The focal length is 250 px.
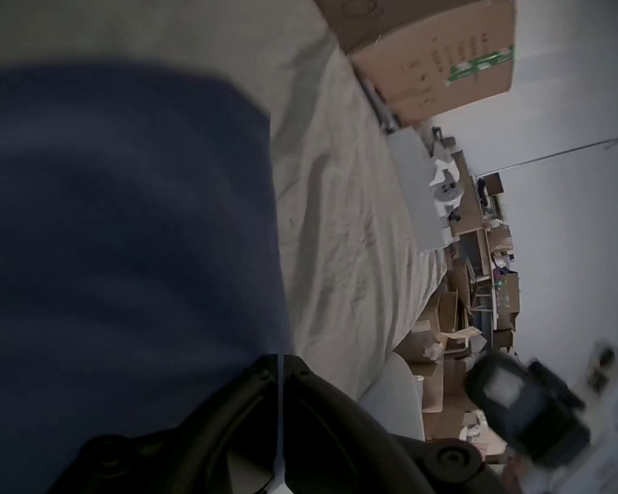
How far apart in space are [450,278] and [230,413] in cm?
168.0

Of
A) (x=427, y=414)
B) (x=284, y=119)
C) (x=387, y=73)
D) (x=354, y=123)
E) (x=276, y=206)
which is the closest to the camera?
(x=276, y=206)

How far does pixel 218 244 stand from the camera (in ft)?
0.43

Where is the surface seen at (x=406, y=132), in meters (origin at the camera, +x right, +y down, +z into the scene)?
(0.225, -0.258, 0.496)

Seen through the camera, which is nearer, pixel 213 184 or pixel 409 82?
pixel 213 184

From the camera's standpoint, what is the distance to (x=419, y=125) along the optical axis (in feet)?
2.93

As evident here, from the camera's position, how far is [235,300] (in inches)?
5.26

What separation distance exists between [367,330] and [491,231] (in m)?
2.29

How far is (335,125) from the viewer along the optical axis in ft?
0.96

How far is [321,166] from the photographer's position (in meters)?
0.24

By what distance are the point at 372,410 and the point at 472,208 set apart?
4.746ft

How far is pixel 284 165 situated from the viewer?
0.19 meters

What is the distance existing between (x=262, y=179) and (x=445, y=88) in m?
0.83

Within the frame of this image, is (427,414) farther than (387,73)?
Yes

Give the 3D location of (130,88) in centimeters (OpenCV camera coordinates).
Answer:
(-10.3, -9.6, 9.9)

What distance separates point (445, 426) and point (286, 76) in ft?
7.50

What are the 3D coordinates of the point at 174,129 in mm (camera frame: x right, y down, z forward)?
(-78, -71, 121)

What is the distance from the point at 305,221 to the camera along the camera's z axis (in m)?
0.20

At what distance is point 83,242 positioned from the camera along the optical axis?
0.254ft

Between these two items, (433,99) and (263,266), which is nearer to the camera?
(263,266)

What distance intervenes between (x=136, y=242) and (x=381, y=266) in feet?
0.91

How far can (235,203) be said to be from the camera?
14.7 centimetres

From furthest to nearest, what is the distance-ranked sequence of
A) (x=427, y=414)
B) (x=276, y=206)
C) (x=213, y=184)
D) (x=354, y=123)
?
(x=427, y=414)
(x=354, y=123)
(x=276, y=206)
(x=213, y=184)
